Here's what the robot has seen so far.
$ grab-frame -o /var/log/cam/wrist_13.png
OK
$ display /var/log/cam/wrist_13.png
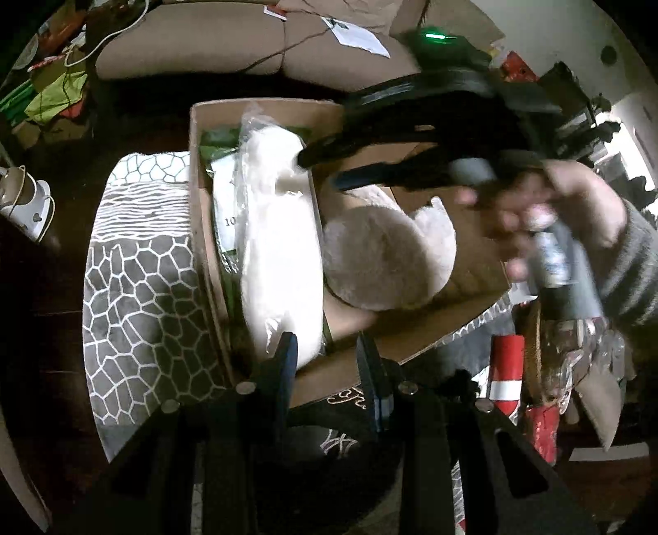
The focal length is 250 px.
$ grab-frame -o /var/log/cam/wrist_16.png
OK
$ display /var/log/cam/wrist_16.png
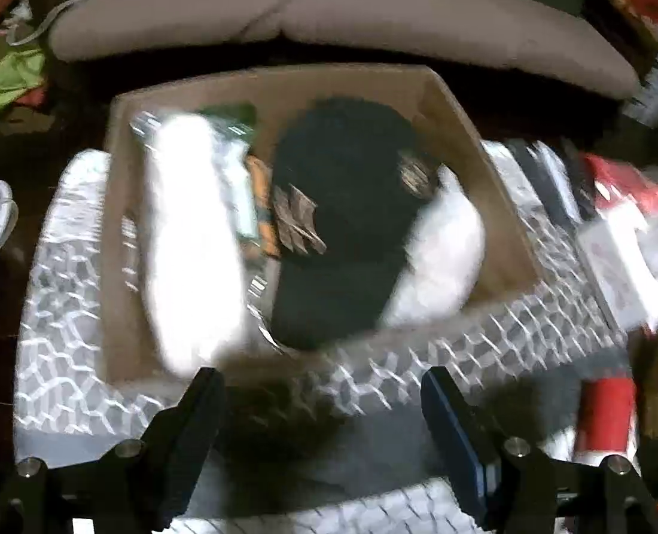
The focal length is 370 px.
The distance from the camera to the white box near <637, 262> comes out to 0.348 m.
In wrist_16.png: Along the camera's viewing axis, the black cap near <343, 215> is 0.267 m out.
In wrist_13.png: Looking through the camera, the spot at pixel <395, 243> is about 0.273 m away.
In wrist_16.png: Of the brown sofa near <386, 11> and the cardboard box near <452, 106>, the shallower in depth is the cardboard box.
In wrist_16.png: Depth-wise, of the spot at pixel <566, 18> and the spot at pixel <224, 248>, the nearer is the spot at pixel <224, 248>.
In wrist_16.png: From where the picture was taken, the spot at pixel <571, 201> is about 0.477 m away.
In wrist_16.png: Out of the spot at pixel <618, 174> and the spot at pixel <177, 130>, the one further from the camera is the spot at pixel <618, 174>.
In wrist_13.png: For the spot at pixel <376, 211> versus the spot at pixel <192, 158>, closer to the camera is the spot at pixel <192, 158>.
